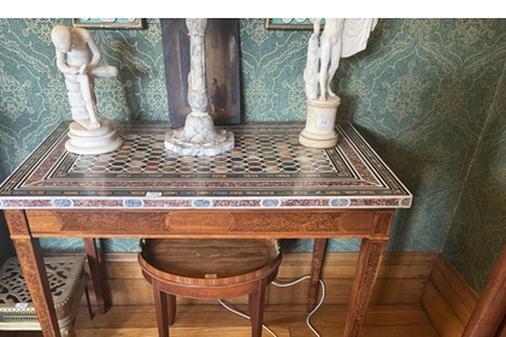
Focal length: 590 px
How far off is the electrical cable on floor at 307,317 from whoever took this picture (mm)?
Roughly 1980 millimeters.

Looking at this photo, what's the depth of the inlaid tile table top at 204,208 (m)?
The depth is 1.291 meters.

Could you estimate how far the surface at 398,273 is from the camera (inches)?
That's 77.4 inches.

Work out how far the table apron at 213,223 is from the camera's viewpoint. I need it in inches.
Around 52.2 inches.

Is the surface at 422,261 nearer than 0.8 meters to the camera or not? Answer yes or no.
No

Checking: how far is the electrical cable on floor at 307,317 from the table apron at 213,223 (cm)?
It comes to 78.2 centimeters.

